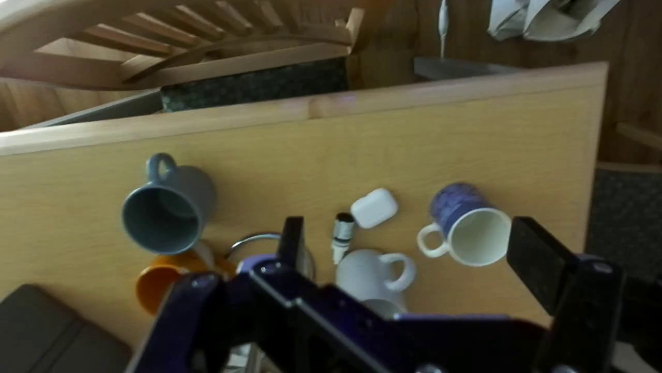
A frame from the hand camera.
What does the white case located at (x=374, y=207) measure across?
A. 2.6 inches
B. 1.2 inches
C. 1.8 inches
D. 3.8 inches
C. 1.8 inches
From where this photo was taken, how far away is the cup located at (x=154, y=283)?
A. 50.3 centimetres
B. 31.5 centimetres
A. 50.3 centimetres
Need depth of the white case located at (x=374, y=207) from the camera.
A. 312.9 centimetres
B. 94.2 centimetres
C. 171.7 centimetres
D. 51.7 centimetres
D. 51.7 centimetres
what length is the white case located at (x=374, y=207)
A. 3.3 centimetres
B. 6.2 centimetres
B. 6.2 centimetres
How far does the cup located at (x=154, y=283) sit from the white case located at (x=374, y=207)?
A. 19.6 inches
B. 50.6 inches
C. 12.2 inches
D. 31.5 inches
C. 12.2 inches
